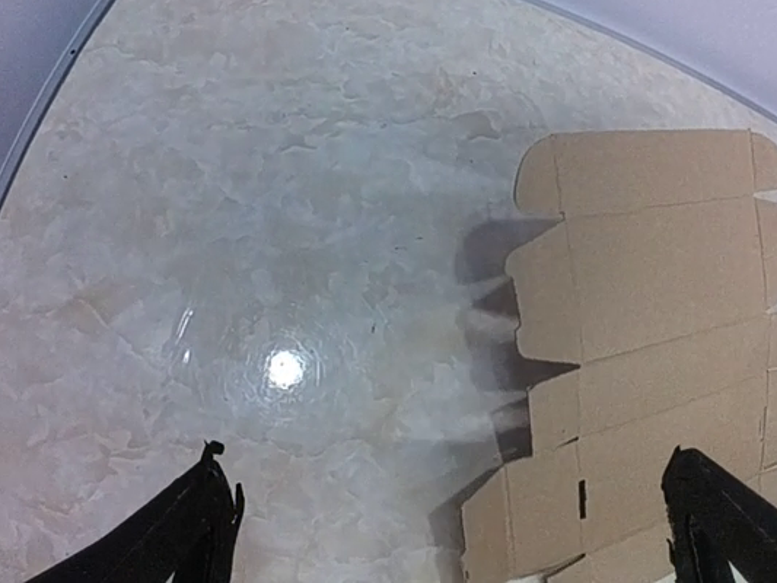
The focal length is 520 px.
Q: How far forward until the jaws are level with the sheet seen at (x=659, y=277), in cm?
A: 18.3 cm.
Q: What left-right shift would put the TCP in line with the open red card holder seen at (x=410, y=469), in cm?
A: I can't find the open red card holder in this picture.
